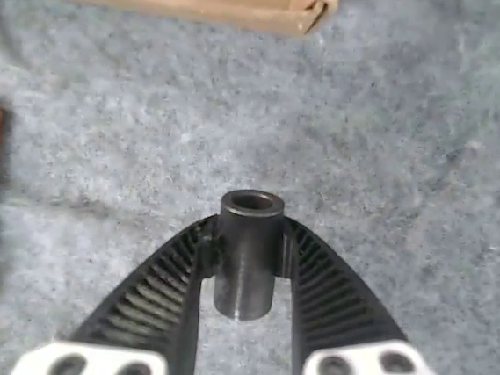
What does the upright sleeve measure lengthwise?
About 38 millimeters.
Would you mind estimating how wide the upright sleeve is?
About 20 millimeters.
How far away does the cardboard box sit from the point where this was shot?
About 106 millimeters.
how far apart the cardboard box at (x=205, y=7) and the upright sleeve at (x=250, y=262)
About 71 millimeters.
